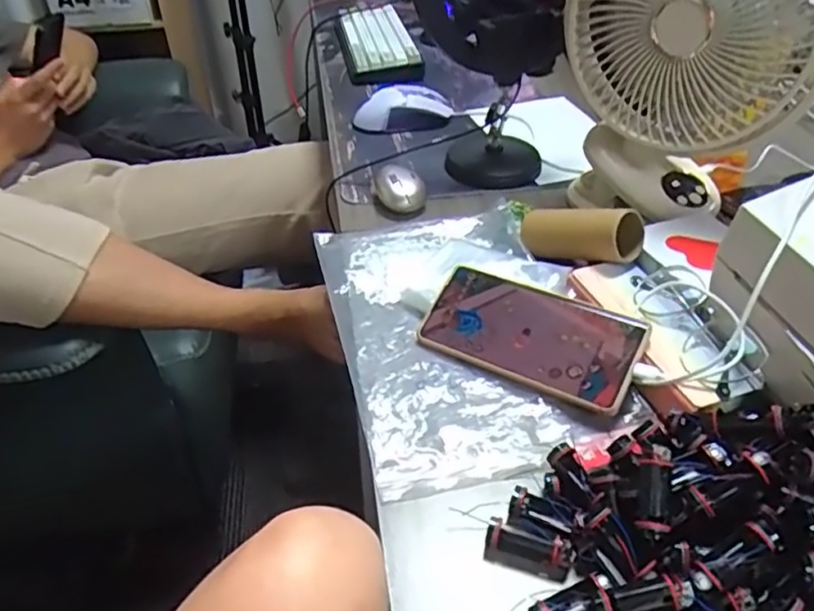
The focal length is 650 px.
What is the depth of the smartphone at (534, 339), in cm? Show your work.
Opposite edges: (437, 296), (632, 372)
Physical size across the view ~ 15.7 cm
Size in pixels = sqrt((632 - 437)**2 + (372 - 296)**2) = 209 px
Distance from the camera = focal length * physical size / size in pixels = 650 * 15.7 / 209 = 48.8 cm
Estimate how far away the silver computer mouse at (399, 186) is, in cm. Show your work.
Opposite edges: (374, 189), (425, 189)
Physical size across the view ~ 5.3 cm
Size in pixels = 425 - 374 = 51 px
Distance from the camera = focal length * physical size / size in pixels = 650 * 5.3 / 51 = 67.5 cm
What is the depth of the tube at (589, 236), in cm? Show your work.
Opposite edges: (520, 236), (644, 236)
Physical size across the view ~ 10.7 cm
Size in pixels = 644 - 520 = 124 px
Distance from the camera = focal length * physical size / size in pixels = 650 * 10.7 / 124 = 56.1 cm
